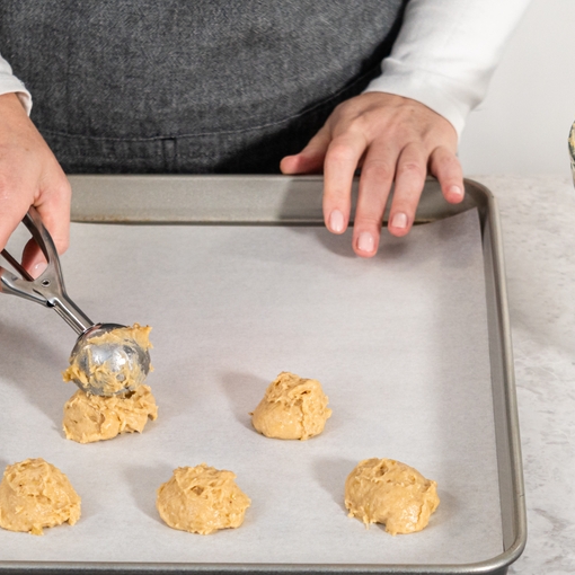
What's the distance to the metal baking tray rim @ (196, 572) from the camera position? Answer in a sentence.
As far as I can tell, the metal baking tray rim @ (196, 572) is 805 mm from the camera.
the ball of cookie dough @ (390, 495), width
Answer in a sentence.
To fit around the ball of cookie dough @ (390, 495), the fingers should spread 50 mm.
Could you estimate how far the white parchment paper @ (220, 378) is from the camera? Answer in a sentence.
The estimated depth of the white parchment paper @ (220, 378) from the camera is 965 mm.
How far off is the ball of cookie dough @ (390, 495) from whoever took this picture? Answer in a sentence.
Along the camera's viewing axis, the ball of cookie dough @ (390, 495) is 835 mm out.
what depth is the metal cookie scoop @ (94, 341) at
Answer in a sentence.
Relative to the camera, the metal cookie scoop @ (94, 341) sits at a depth of 927 mm.
